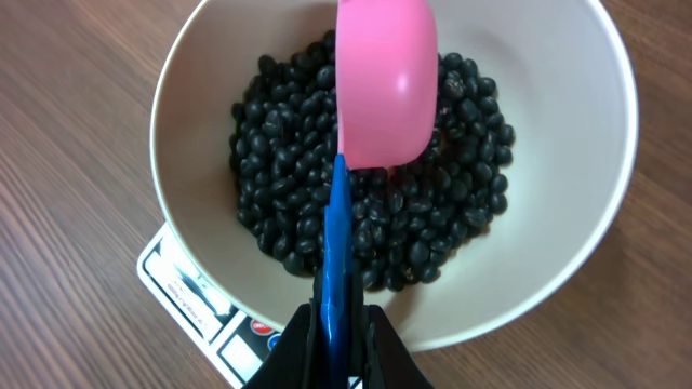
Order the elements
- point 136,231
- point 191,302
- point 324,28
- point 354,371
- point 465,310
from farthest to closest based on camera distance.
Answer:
1. point 136,231
2. point 191,302
3. point 324,28
4. point 465,310
5. point 354,371

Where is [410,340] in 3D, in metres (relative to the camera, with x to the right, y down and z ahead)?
(0.020, 0.044, 0.105)

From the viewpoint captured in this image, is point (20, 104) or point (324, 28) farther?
point (20, 104)

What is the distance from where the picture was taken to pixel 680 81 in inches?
8.11

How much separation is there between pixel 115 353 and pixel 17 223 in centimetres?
12.9

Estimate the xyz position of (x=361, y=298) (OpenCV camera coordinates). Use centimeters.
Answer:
(0.5, 2.7, 9.0)

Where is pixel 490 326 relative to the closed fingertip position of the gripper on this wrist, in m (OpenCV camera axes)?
(0.042, 0.003, 0.005)

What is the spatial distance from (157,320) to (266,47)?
181 mm

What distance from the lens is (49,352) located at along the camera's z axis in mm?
230

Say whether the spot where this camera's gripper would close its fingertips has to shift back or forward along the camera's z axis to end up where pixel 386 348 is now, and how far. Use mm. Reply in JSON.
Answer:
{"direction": "back", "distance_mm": 26}

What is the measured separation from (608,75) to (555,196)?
0.144 feet

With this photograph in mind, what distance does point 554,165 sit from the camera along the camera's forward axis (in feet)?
0.452

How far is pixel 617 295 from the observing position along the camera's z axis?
18.6cm

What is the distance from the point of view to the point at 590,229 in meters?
0.103

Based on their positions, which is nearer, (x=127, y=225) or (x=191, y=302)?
(x=191, y=302)

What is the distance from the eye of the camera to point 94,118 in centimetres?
26.6

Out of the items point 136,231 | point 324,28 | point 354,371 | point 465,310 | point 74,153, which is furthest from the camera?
point 74,153

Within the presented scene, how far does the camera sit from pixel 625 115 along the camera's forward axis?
4.22 inches

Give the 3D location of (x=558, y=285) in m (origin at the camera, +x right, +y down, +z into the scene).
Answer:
(0.061, 0.026, 0.099)

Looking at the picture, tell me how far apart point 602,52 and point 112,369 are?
0.301 meters

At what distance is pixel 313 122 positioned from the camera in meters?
0.172

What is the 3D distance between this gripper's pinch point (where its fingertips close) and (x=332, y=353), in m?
0.016

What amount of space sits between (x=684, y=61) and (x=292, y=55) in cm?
23.2

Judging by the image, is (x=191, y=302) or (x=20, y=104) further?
(x=20, y=104)

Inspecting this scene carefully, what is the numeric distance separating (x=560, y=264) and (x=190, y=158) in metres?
0.141

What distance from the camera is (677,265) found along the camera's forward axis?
7.29 inches

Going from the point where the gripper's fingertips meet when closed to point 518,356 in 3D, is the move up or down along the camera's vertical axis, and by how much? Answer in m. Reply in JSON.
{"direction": "down", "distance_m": 0.053}
